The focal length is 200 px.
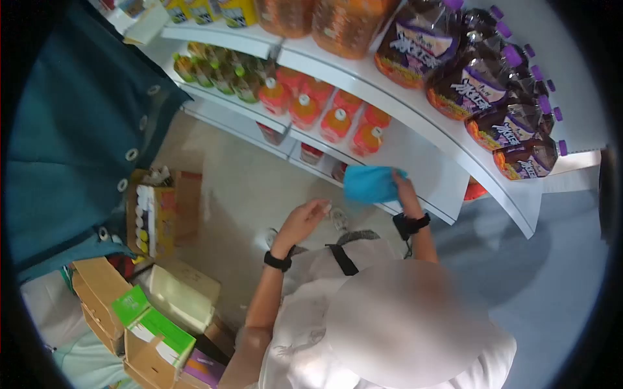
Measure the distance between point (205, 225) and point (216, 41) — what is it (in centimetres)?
131.1

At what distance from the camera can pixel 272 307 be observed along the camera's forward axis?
1.204 feet

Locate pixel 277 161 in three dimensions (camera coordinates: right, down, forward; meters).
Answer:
(-0.195, -0.197, 1.199)

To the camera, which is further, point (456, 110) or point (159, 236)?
point (159, 236)

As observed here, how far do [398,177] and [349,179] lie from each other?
0.417ft

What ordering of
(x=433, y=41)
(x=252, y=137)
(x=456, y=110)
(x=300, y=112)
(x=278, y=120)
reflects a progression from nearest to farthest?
1. (x=433, y=41)
2. (x=456, y=110)
3. (x=300, y=112)
4. (x=278, y=120)
5. (x=252, y=137)

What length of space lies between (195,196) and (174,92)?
0.705 m

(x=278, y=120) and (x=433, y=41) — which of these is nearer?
(x=433, y=41)

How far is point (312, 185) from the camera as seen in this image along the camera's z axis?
1.272 metres

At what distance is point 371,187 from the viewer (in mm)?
488

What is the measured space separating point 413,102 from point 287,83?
49.5cm

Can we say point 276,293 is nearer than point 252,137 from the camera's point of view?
Yes

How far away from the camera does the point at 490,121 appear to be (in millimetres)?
221

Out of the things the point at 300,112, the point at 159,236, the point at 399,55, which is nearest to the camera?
the point at 399,55

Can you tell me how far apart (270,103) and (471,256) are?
1.167m

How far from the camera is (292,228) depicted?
1.333 ft

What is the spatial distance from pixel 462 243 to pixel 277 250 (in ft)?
3.150

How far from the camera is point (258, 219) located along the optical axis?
1323mm

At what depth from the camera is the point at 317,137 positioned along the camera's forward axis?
2.445 feet

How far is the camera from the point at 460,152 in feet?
1.002

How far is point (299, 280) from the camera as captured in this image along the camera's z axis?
0.449m

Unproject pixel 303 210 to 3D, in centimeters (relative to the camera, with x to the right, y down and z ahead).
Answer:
(-1.2, 3.5, 43.3)

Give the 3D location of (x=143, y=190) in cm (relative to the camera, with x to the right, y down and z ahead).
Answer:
(-90.3, -2.2, 80.8)
